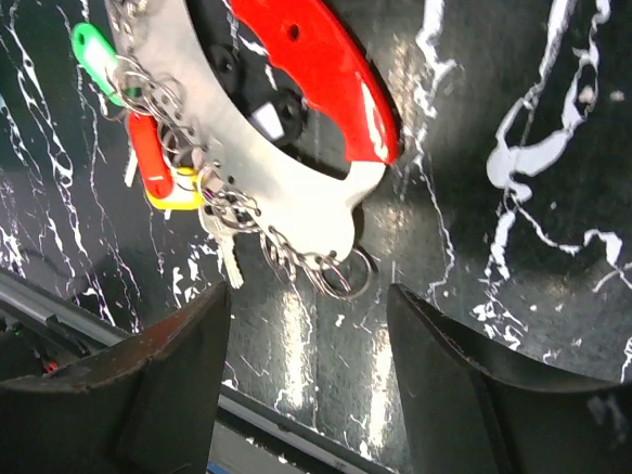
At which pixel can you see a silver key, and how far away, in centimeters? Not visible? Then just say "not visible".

x=228, y=258, 23.2 cm

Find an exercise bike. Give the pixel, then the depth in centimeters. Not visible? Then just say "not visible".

not visible

